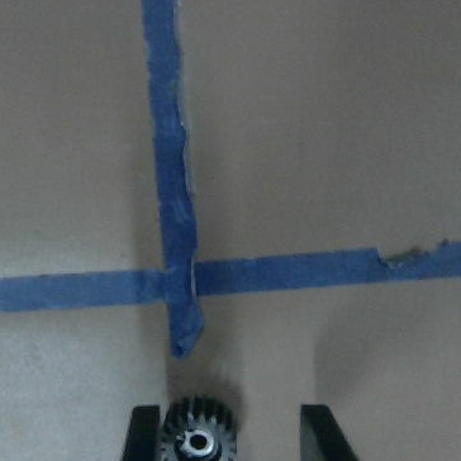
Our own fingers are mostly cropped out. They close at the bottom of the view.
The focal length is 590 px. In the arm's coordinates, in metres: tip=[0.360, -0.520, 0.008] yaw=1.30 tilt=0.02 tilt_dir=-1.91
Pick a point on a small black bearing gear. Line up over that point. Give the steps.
Small black bearing gear: at (199, 432)
Going straight down, the gripper lands at: (228, 432)
Offset right in the image ≈ -0.008 m
Offset up in the image ≈ 0.000 m
Image right, in the arm's axes = (cos(yaw), sin(yaw)) = (cos(1.30), sin(1.30)) = (0.267, 0.964)
Image up, in the arm's axes = (-sin(yaw), cos(yaw)) = (-0.964, 0.267)
Move = offset right · image right + offset up · image up = -0.008 · (0.267, 0.964) + 0.000 · (-0.964, 0.267) = (-0.002, -0.008) m
Target = tip + move = (0.360, -0.520) + (-0.002, -0.008) = (0.358, -0.528) m
Length of the move = √((-0.002)² + (-0.008)²) = 0.008 m
Lined up before moving (within 0.02 m)? 0.008 < 0.02, so yes
